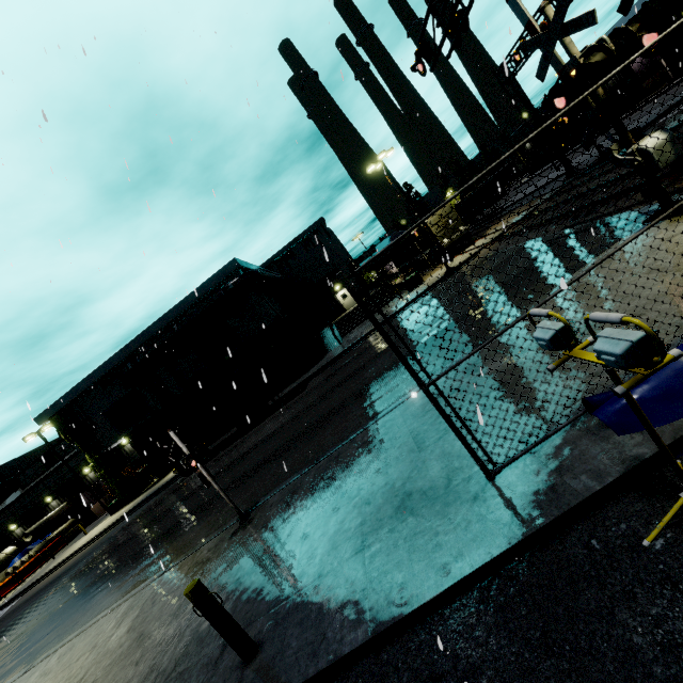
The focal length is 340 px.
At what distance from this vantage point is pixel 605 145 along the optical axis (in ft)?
87.8

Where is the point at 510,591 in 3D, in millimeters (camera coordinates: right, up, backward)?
(1521, -2250, -3070)

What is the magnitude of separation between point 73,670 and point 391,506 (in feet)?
27.7

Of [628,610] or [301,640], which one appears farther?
[301,640]

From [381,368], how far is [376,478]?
7.84 metres

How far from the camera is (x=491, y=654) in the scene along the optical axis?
2754 millimetres

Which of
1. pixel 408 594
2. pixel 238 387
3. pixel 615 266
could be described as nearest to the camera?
pixel 408 594

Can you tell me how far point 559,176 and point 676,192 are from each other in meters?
26.4

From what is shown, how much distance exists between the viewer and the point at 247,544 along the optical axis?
714cm

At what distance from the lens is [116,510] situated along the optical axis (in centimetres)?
3047

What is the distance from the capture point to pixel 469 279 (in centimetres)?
1786

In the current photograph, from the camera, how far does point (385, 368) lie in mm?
13242

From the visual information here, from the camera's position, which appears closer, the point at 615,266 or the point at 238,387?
the point at 615,266

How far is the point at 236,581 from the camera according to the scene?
20.1 feet

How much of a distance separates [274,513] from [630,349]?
743 centimetres

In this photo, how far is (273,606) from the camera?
4.83m

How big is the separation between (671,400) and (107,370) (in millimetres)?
33539

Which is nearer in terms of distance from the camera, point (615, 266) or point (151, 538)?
point (615, 266)

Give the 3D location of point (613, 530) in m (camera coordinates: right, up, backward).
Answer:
(2.35, -1.64, -2.95)

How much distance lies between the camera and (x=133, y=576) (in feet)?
37.5

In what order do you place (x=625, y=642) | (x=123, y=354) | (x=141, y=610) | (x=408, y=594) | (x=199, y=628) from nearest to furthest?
(x=625, y=642), (x=408, y=594), (x=199, y=628), (x=141, y=610), (x=123, y=354)

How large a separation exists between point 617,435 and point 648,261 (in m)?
4.61

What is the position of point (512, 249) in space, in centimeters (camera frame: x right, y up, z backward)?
(856, 461, -1706)
